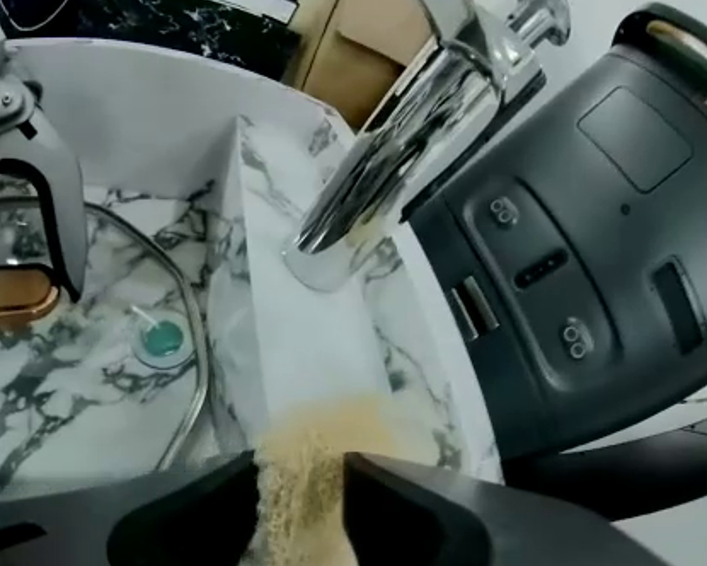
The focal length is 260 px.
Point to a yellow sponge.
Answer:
(304, 485)

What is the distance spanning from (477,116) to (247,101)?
0.244 m

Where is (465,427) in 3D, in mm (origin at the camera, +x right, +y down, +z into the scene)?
(60, 70, 117)

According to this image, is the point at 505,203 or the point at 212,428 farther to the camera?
the point at 505,203

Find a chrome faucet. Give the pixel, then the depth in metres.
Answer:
(414, 109), 0.099 metres

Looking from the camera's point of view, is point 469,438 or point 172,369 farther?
point 172,369

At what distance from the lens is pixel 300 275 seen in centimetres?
15.2

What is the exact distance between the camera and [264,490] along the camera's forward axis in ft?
0.257

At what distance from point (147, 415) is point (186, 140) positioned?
0.942ft

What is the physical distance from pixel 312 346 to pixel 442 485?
0.295ft

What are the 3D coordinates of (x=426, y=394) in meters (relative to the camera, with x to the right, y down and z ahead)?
(0.042, 0.060, 0.134)

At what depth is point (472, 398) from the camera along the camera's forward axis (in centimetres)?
13.1

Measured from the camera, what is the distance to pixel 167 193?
279 millimetres

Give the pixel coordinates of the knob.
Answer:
(2, 300)

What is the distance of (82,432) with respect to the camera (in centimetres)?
10.3

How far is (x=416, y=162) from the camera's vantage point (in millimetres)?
108

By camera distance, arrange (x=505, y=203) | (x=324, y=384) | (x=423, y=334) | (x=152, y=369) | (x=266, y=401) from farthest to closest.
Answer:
(x=505, y=203)
(x=152, y=369)
(x=423, y=334)
(x=324, y=384)
(x=266, y=401)

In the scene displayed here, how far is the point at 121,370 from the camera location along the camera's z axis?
14.9 centimetres

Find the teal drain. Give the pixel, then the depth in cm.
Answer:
[160,341], 18.6 cm

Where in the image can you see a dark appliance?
[619, 229]

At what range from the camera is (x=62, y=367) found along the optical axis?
4.55 inches

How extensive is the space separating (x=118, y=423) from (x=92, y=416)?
0.022 meters
